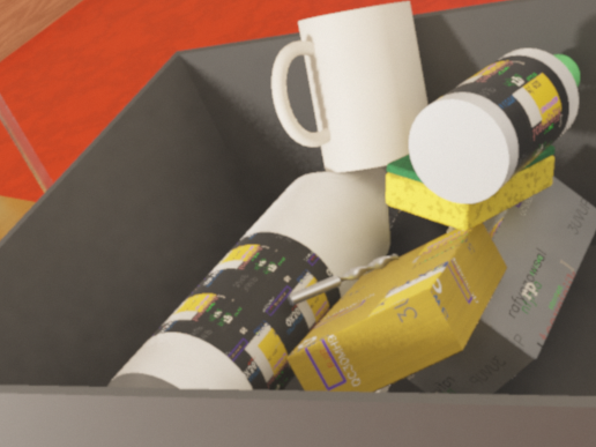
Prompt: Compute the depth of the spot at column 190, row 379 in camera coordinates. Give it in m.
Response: 0.828 m

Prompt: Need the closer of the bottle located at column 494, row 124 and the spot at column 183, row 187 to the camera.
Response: the bottle located at column 494, row 124

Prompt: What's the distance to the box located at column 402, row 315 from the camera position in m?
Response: 0.740 m

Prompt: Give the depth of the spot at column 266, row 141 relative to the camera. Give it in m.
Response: 1.149 m

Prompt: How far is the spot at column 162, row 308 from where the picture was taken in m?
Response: 1.099 m

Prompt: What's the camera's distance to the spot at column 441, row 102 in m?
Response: 0.812 m

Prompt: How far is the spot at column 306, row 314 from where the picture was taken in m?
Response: 0.904 m

